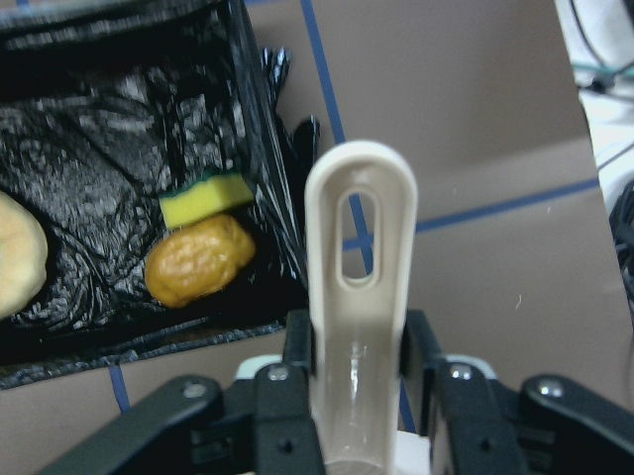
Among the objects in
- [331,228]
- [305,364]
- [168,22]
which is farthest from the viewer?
[168,22]

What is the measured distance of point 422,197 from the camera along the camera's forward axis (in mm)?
422

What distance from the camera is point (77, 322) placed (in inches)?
15.51

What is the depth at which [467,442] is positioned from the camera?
8.2 centimetres

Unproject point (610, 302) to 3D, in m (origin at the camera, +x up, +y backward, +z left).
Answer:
(-0.063, -0.434, -0.275)

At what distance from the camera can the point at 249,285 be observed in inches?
15.89

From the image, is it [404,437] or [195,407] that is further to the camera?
[404,437]

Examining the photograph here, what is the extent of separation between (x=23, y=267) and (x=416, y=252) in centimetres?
33.7

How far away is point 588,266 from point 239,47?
36.8 centimetres

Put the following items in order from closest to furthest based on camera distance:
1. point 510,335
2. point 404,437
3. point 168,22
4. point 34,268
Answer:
1. point 404,437
2. point 168,22
3. point 34,268
4. point 510,335

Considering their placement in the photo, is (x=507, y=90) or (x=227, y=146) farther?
(x=507, y=90)

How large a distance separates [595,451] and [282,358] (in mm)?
73

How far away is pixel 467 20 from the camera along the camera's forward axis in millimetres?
442

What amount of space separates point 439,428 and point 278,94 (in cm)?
36.8

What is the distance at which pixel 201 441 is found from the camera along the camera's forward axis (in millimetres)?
99

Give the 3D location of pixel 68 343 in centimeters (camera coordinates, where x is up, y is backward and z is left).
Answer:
(-9.1, -38.7, 21.4)

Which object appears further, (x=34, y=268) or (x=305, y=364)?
(x=34, y=268)

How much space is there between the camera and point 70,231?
39.7 centimetres

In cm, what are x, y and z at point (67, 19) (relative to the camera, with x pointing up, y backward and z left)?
(14.5, -30.5, 16.9)

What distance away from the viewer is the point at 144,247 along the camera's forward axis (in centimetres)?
40.2

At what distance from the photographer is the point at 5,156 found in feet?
1.28

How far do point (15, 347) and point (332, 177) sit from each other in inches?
15.30

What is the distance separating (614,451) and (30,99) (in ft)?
1.49
